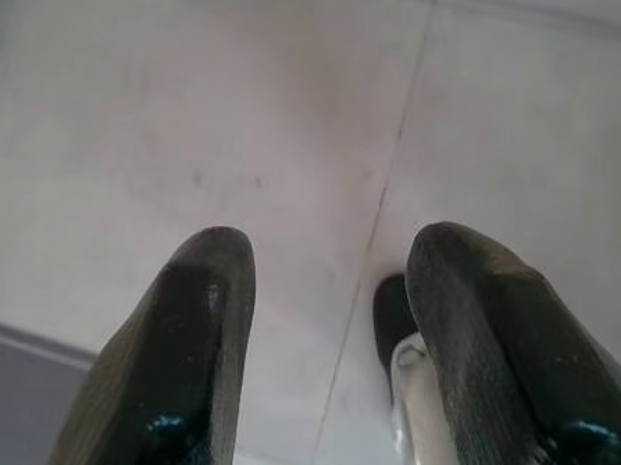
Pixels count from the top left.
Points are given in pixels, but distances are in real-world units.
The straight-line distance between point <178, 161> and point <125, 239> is 12 cm.
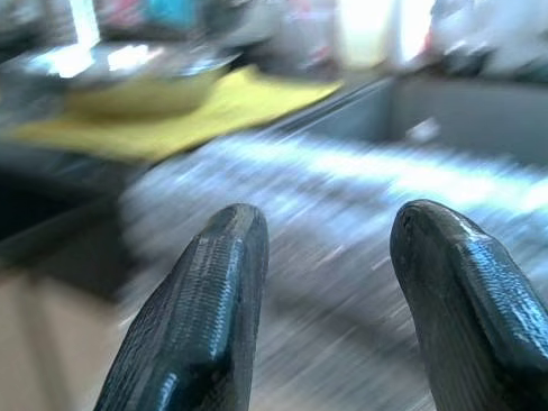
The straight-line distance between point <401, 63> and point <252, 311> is 62 cm.
